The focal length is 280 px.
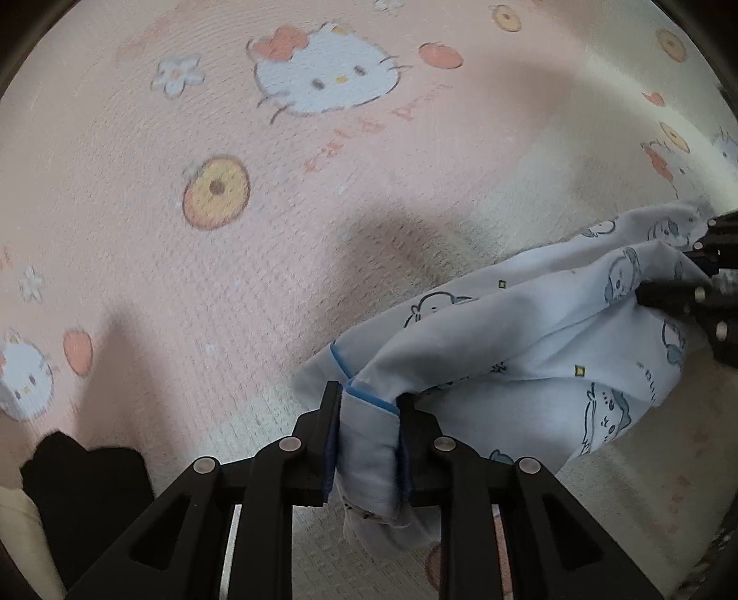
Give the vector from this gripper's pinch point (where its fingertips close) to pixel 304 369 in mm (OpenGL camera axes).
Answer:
(-31, 6, -13)

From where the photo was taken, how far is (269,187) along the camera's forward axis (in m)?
0.20

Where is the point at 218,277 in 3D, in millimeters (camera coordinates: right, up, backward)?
(-109, 27, -190)

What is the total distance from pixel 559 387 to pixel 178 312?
10.14 inches

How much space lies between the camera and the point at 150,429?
16.5cm

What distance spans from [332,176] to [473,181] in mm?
105

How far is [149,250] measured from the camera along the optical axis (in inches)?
7.73

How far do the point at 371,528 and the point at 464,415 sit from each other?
0.06 meters

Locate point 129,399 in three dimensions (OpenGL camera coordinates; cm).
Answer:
(-21.1, -7.8, -18.0)

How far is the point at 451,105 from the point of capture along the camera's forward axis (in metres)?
0.21

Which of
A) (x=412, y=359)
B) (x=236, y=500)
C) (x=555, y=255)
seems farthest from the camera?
(x=555, y=255)

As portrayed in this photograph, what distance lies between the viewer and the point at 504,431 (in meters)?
0.11

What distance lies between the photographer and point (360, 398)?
0.09 meters

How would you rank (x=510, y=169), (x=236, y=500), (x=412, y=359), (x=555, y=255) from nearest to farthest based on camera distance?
(x=236, y=500), (x=412, y=359), (x=555, y=255), (x=510, y=169)

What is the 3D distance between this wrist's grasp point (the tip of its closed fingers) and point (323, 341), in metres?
0.04

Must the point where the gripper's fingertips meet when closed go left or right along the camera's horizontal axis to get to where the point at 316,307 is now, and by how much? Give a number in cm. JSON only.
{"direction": "left", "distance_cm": 2.8}

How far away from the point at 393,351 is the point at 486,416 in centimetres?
5.5

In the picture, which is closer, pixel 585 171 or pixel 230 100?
pixel 585 171

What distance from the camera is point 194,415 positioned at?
0.16 meters

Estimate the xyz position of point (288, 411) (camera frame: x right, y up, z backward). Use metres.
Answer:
(-0.041, -0.054, -0.144)

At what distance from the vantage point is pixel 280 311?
170 mm

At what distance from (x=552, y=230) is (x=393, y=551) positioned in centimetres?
19.6

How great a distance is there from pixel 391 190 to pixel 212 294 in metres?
0.15

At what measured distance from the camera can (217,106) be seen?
18.3 cm

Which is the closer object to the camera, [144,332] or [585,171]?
[585,171]

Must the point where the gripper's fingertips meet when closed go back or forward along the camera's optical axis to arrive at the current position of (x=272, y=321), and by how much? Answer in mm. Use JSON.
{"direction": "forward", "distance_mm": 39}

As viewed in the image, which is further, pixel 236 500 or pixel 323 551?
pixel 323 551
